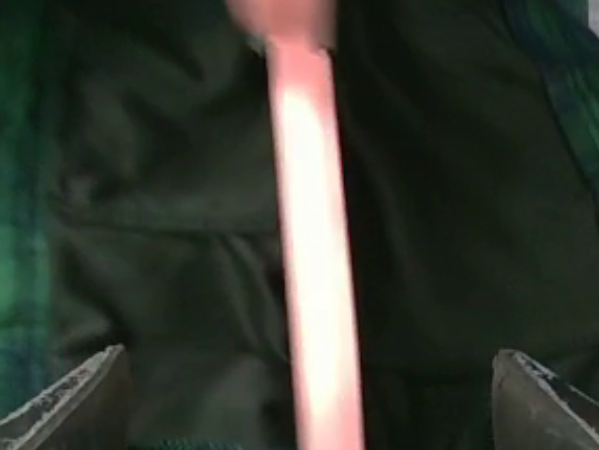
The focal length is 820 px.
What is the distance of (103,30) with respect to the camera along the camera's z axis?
0.898 ft

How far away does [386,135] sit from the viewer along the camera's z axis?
0.923 feet

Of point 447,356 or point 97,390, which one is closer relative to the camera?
point 97,390

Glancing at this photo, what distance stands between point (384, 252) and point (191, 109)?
0.08 metres

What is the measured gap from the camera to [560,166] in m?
0.27

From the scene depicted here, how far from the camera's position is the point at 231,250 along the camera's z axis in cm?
27.6

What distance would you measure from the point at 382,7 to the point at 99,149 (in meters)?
0.11

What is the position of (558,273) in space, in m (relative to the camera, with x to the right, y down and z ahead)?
(0.083, 0.015, 0.258)

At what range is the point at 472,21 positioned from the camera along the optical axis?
0.27 metres

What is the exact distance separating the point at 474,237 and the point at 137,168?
0.378 ft

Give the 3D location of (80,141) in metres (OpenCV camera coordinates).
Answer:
(-0.073, -0.028, 0.276)

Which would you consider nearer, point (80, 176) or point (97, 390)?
point (97, 390)

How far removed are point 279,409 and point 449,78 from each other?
0.12 m

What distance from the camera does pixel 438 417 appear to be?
253mm

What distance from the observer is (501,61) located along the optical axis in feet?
0.89

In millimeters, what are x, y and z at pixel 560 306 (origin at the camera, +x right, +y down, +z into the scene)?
(82, 26, 254)

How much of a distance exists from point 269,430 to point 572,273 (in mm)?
107

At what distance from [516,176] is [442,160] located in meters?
0.03

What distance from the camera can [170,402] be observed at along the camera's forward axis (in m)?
0.25

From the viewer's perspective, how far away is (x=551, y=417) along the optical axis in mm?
109
